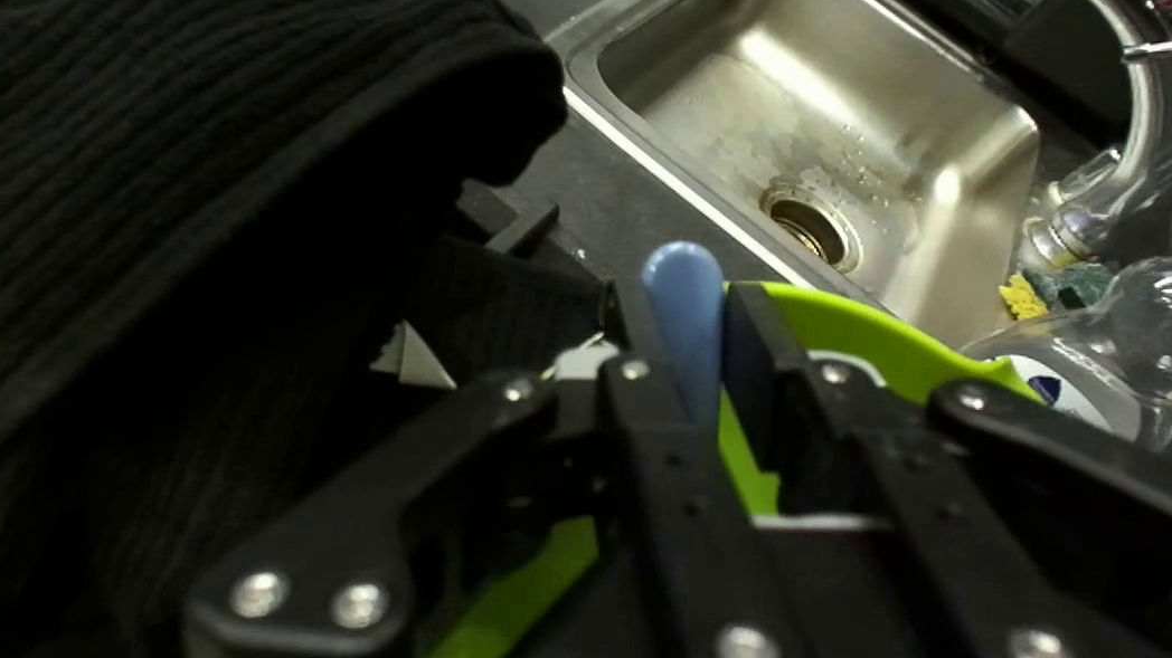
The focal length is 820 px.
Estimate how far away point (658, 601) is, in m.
0.076
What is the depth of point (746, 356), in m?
0.154
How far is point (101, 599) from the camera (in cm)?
16.6
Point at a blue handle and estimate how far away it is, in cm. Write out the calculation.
Position in the image: (687, 306)
Opposite edges: (672, 241), (717, 421)
Span in pixels = √((717 - 672)² + (421 - 241)²) = 186 px
True span ≈ 3.6 cm
Distance from the camera = focal length × true span / span in pixels = 820 × 3.6 / 186 = 15.9 cm
